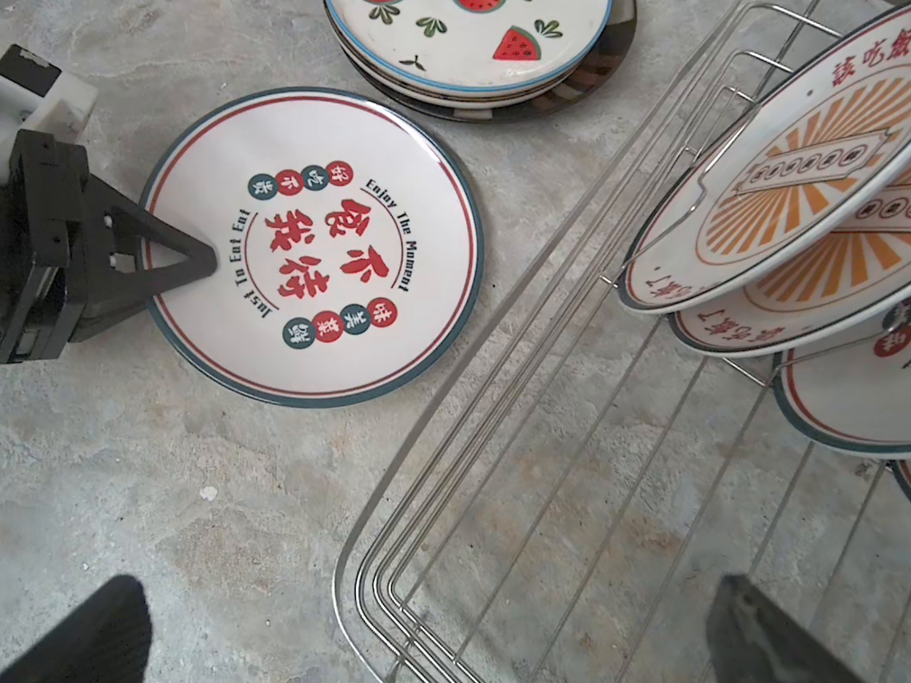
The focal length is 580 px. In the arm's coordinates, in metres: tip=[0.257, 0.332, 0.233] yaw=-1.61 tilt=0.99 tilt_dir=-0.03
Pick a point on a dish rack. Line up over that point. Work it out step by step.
Dish rack: pixel (600, 483)
Spot straight below the gripper: (408, 630)
Gap right in the image ≈ 0.103 m
Gap up in the image ≈ 0.063 m
Image right, in the arm's axes = (cos(yaw), sin(yaw)) = (cos(-1.61), sin(-1.61)) = (-0.039, -0.999)
Image up, in the arm's axes = (-sin(yaw), cos(yaw)) = (0.999, -0.039)
Move = gap right · image right + gap up · image up = 0.103 · (-0.039, -0.999) + 0.063 · (0.999, -0.039) = (0.059, -0.105) m
Goal = tip + move = (0.257, 0.332) + (0.059, -0.105) = (0.316, 0.227) m
Length of the move = √(0.059² + (-0.105)²) = 0.120 m
Lined up before moving (within 0.02 m)? 0.120 ≥ 0.02, so no
